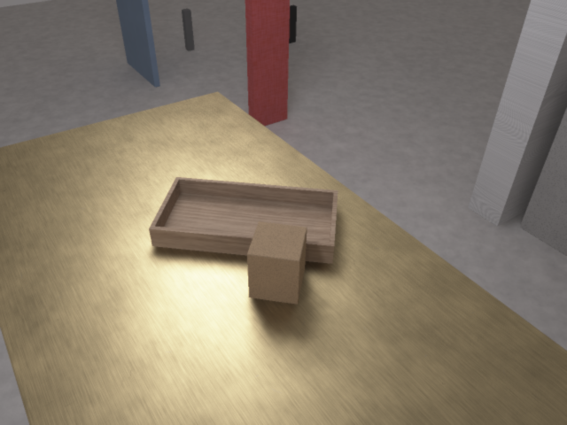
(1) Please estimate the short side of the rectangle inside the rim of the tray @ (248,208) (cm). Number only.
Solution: 11.6
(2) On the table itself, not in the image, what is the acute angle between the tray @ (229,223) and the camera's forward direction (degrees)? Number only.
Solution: 84
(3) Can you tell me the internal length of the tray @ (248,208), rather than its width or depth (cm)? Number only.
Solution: 24.0
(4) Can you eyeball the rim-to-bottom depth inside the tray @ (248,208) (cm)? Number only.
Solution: 2.5
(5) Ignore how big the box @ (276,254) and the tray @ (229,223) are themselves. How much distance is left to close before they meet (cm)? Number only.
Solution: 1.4
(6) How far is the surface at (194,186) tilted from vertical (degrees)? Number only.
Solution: 0
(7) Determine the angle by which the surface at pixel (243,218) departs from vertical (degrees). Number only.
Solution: 90
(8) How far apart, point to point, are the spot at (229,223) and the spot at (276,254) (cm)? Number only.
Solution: 17.0
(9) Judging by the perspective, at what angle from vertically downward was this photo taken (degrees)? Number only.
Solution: 52
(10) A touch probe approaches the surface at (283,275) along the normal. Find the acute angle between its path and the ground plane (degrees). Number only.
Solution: 0
